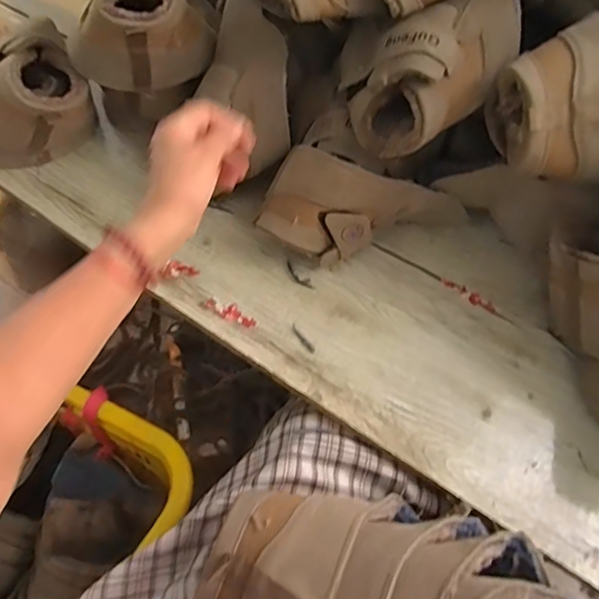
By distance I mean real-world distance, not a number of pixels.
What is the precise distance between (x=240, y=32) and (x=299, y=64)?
0.107 meters

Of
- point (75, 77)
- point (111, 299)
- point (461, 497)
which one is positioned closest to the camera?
point (111, 299)

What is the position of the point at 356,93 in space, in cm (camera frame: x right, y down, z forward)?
(6.2, -22.4, 56.0)

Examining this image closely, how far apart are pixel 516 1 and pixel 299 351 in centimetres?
42.2

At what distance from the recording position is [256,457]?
56.1 cm

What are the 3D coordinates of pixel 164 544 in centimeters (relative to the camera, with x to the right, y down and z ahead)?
(-12.3, 22.2, 49.7)

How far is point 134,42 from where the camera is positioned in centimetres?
54.2

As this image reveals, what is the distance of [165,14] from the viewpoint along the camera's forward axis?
52.9 centimetres

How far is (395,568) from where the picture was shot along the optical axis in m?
0.396

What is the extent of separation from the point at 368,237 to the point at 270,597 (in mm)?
368

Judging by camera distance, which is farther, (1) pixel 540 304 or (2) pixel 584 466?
(1) pixel 540 304

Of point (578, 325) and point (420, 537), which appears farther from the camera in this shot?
point (578, 325)

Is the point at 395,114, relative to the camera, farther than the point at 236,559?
Yes

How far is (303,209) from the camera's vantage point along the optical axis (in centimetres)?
57.2

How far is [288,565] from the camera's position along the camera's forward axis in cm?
41.3

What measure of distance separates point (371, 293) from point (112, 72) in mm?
390

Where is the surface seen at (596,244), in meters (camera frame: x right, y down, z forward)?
(0.310, -0.058, 0.547)

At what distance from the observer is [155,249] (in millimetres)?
401

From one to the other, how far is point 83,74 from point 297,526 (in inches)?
21.20

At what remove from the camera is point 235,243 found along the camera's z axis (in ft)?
2.145

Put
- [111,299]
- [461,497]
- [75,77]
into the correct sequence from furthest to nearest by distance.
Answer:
[75,77], [461,497], [111,299]

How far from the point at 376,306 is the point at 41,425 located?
370 mm

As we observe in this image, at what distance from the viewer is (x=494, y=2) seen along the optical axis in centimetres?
51.7
